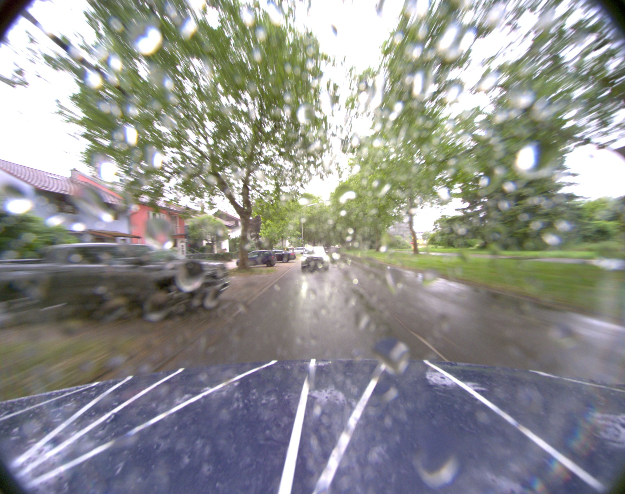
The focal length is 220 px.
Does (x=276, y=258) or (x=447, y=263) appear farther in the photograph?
(x=276, y=258)

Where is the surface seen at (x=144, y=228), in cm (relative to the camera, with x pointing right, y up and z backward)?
(-1724, 216, -2233)

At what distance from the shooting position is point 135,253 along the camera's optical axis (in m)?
5.38

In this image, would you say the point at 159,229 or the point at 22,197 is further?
the point at 159,229

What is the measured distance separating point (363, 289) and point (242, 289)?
491 cm

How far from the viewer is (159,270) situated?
502 centimetres

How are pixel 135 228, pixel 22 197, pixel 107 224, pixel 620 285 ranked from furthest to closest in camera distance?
pixel 135 228, pixel 107 224, pixel 22 197, pixel 620 285

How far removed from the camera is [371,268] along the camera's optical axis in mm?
14931

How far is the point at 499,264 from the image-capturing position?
11841 mm

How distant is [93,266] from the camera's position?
16.5 feet

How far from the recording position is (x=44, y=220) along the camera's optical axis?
12.6 metres

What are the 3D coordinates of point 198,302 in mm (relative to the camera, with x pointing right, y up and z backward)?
(-2636, -1207, -5021)

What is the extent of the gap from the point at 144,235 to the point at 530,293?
28.4 m

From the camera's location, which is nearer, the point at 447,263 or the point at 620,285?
the point at 620,285

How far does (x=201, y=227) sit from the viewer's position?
2519 centimetres

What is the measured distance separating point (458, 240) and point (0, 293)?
159ft

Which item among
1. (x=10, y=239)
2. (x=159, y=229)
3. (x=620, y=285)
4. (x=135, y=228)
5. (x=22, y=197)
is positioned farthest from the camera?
(x=159, y=229)

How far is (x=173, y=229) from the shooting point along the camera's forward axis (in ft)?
86.7

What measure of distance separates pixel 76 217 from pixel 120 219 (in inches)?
139

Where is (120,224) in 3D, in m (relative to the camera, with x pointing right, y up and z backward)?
(-17.38, 2.21, -19.73)

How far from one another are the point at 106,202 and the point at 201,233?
8.14 meters

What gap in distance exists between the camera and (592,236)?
84.8 feet

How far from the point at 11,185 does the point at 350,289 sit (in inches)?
866
